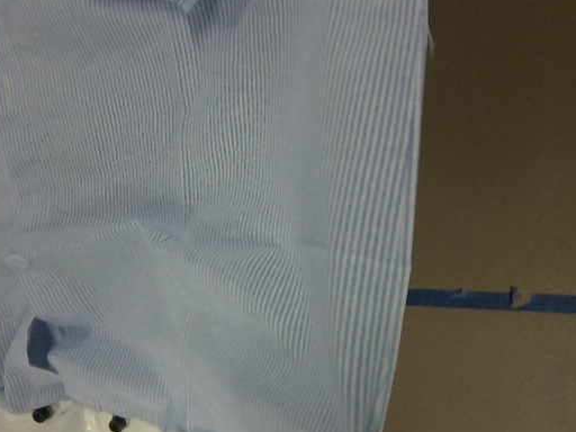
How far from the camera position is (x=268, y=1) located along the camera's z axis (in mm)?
214

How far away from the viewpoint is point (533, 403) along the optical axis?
0.28m

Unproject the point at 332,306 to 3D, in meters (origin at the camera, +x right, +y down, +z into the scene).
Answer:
(0.014, 0.029, 0.169)

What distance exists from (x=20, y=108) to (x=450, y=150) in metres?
0.22

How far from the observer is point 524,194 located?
25.4 centimetres

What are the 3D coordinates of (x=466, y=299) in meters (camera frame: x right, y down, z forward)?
(0.096, 0.045, 0.276)

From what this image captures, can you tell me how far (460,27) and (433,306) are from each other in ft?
0.47

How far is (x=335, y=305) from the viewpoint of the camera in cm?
16.8

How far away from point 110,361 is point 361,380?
181 mm

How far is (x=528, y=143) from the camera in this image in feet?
0.81

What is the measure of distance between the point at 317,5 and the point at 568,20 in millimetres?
124

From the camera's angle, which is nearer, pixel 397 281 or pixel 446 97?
pixel 397 281

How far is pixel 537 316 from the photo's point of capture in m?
0.27

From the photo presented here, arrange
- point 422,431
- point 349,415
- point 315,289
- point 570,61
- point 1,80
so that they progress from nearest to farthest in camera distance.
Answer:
point 349,415 → point 315,289 → point 570,61 → point 1,80 → point 422,431

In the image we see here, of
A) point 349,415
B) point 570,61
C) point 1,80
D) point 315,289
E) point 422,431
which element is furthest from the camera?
point 422,431

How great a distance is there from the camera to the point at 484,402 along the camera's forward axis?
28.7cm

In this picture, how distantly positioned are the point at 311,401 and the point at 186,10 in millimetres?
170

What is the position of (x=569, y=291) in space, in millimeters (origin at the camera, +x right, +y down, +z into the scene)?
(144, 39, 261)

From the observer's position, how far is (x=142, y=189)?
264 millimetres

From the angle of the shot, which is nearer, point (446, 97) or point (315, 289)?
point (315, 289)

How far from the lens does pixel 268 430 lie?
0.719 feet

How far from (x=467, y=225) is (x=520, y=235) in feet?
0.09

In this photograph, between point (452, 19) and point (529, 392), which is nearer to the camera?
point (452, 19)
